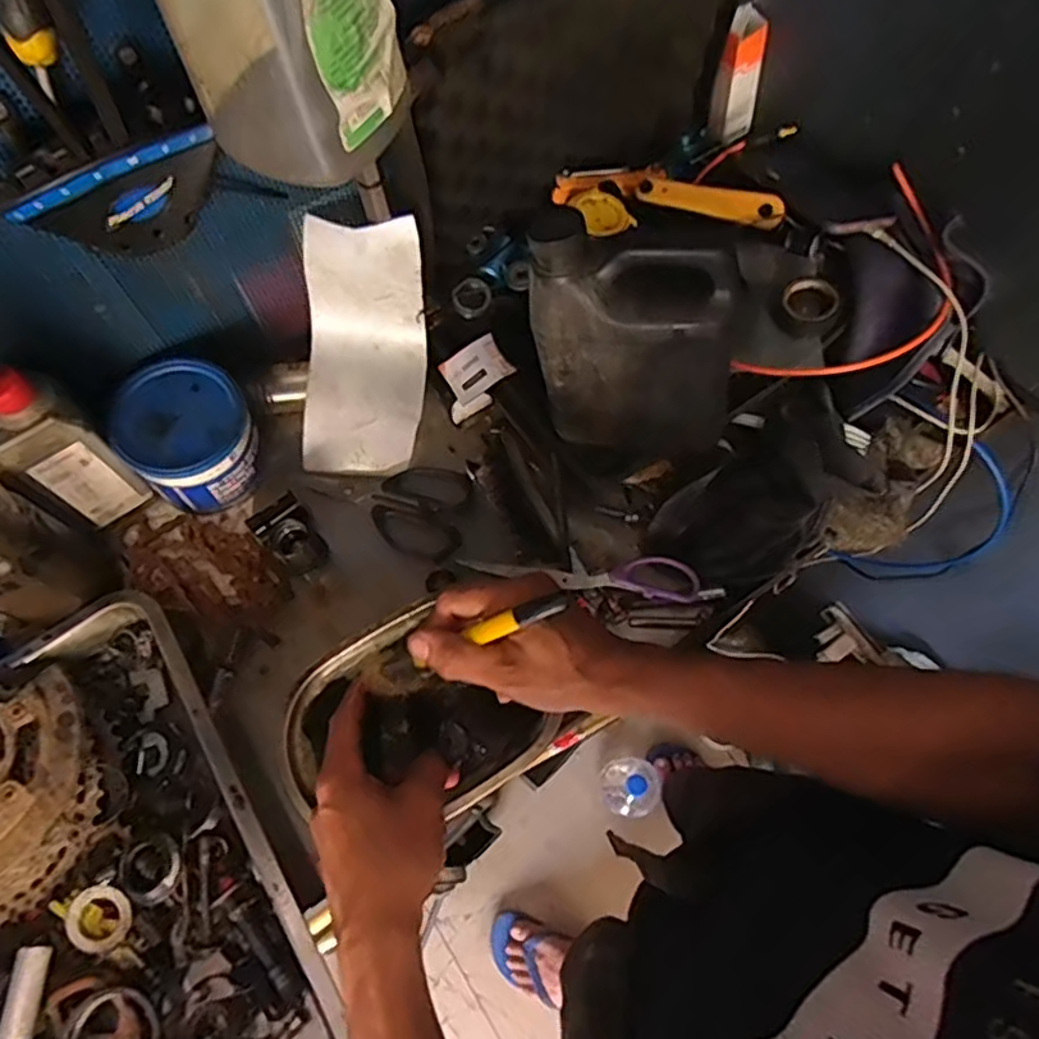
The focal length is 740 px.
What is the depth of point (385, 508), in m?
0.653
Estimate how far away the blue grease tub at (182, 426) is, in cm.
62.0
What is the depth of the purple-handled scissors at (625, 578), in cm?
61.4
